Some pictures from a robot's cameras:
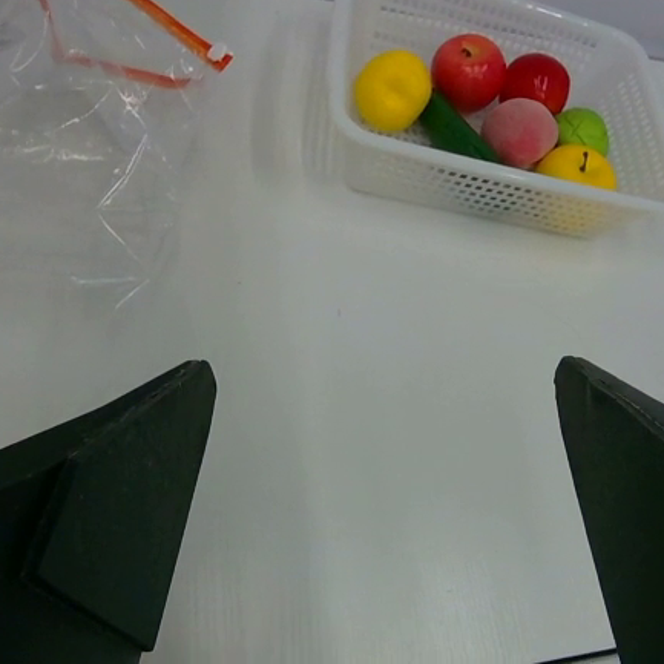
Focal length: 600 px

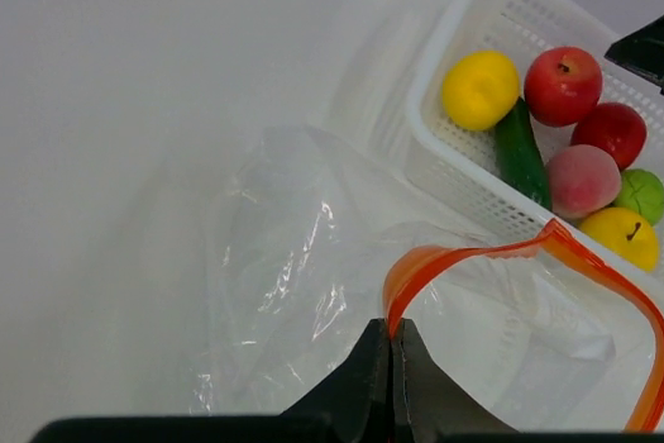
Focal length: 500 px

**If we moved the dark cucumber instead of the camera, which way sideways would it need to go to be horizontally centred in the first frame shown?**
Left.

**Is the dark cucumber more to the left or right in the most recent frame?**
Right.

